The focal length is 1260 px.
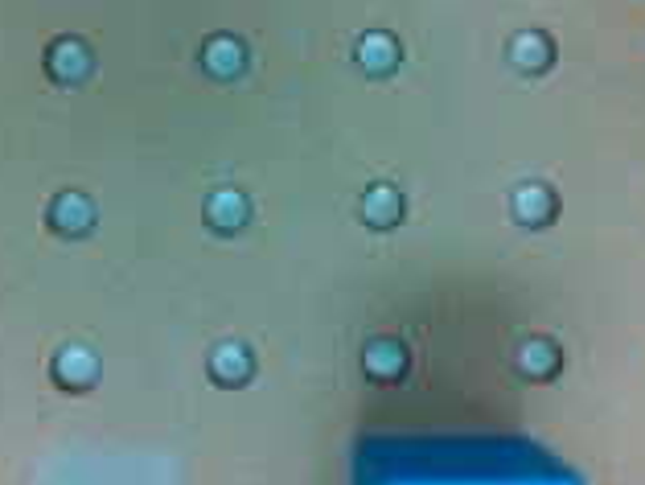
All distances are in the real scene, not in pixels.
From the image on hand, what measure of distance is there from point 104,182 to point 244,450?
49 millimetres

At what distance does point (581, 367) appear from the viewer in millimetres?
212

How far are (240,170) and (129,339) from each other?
33 millimetres

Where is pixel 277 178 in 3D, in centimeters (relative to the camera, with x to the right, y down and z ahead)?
(-0.7, -1.0, 20.5)

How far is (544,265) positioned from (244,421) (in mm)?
55

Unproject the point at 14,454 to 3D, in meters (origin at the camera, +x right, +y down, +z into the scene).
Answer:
(-0.050, 0.034, 0.204)

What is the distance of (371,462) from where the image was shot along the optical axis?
0.635ft

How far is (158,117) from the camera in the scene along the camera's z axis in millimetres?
203

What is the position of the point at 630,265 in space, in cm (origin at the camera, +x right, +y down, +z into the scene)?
(5.0, 0.3, 21.2)

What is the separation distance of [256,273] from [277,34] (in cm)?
3.9

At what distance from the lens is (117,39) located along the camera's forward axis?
20.1cm

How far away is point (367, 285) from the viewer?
20.8 centimetres

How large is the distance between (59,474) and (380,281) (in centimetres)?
8.3

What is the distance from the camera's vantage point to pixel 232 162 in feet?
0.670

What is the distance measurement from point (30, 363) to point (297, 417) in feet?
0.145

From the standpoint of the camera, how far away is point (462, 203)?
0.684 ft

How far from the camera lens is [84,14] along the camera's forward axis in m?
0.200

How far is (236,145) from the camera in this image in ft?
0.670
